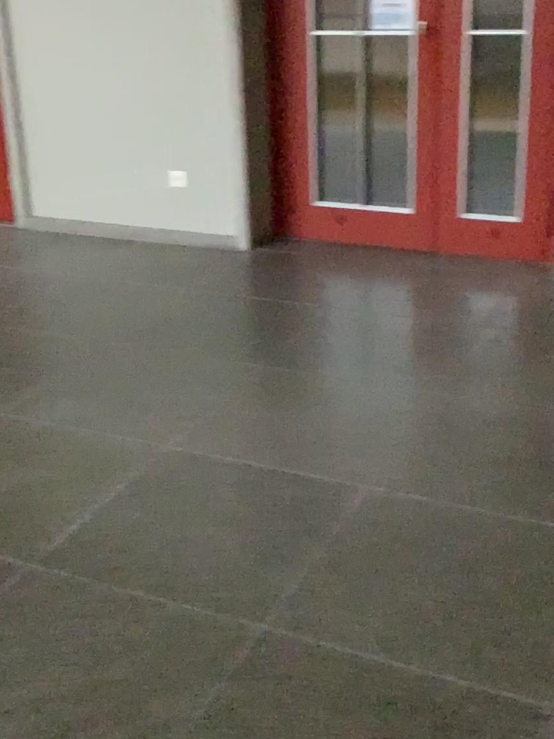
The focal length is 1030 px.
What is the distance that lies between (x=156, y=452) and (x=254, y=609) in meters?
0.87

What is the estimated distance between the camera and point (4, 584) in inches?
105

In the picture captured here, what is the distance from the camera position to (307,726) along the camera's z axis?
2.17m

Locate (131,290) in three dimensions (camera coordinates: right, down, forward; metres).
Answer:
(-0.66, -0.36, 4.69)

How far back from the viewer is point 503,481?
9.98 ft

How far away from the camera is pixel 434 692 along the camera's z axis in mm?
2249

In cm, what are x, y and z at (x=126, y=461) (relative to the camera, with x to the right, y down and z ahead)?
(-46, 28, 323)

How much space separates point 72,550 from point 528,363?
6.09 feet

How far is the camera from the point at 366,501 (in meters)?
2.98

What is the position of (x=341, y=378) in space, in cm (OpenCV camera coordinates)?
(23, 3, 376)

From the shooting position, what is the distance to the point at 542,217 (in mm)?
4784

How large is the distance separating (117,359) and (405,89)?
2.01m

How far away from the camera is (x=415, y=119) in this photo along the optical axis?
4.87m

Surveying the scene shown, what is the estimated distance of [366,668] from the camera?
2.33m

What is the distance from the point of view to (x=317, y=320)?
14.1 ft
